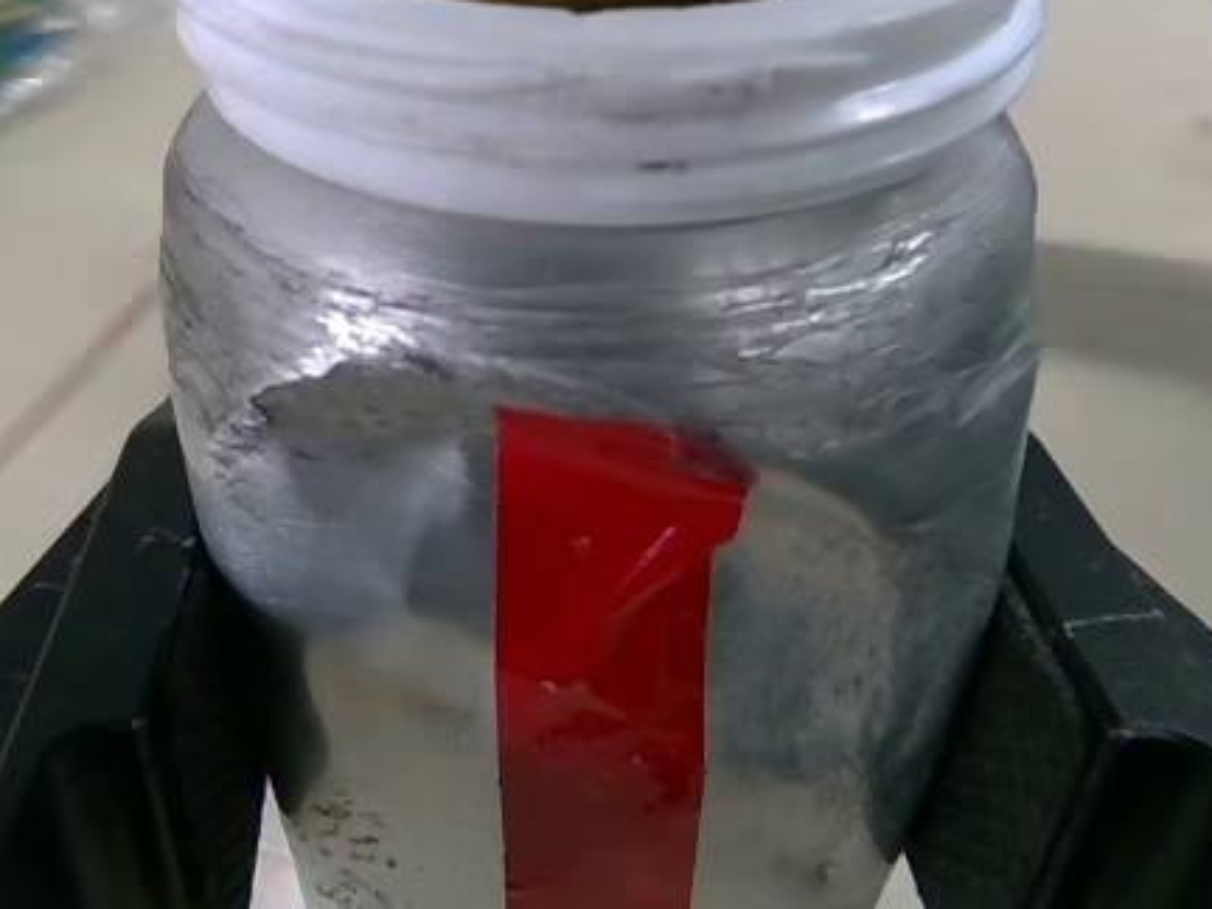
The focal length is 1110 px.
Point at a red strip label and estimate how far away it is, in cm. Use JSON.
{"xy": [618, 514], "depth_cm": 5.4}
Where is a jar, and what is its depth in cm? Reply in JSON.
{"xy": [604, 357], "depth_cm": 5.3}
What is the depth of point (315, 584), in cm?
6.1
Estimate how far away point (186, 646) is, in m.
0.063
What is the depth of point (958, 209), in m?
0.055
